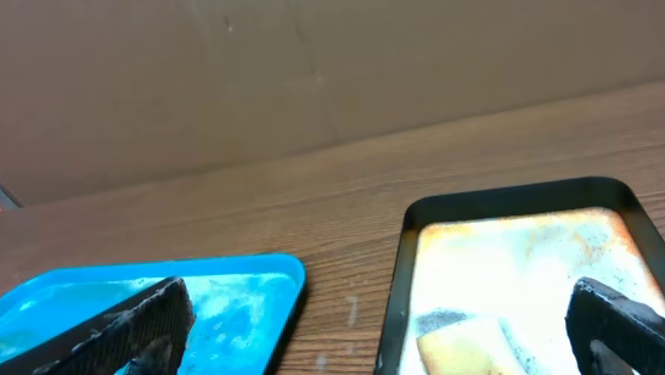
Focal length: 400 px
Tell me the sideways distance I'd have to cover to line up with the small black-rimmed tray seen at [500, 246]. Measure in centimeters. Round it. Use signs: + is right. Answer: +10
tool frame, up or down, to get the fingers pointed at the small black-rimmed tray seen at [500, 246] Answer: down
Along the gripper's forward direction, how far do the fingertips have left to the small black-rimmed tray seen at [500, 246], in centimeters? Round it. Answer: 20
